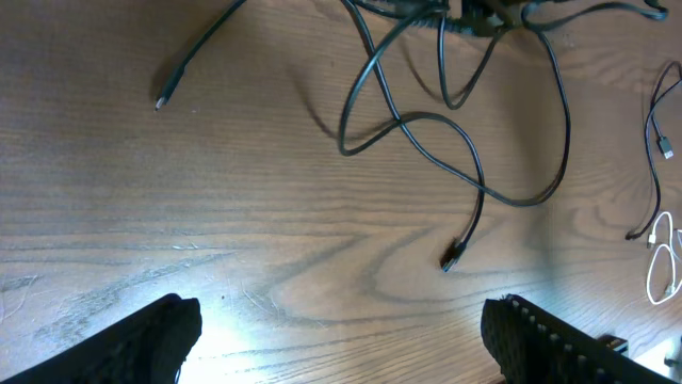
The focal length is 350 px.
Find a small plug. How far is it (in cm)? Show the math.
Location: (455, 250)
Endpoints: (443, 270), (459, 243)
Apparent size = sqrt((459 - 443)**2 + (270 - 243)**2) = 31 px
Real size ~ 3.3 cm
Depth = focal length * real size / apparent size = 350 * 3.3 / 31 = 37.3 cm
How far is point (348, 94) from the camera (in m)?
0.295
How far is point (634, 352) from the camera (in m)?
0.583
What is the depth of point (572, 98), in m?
0.478
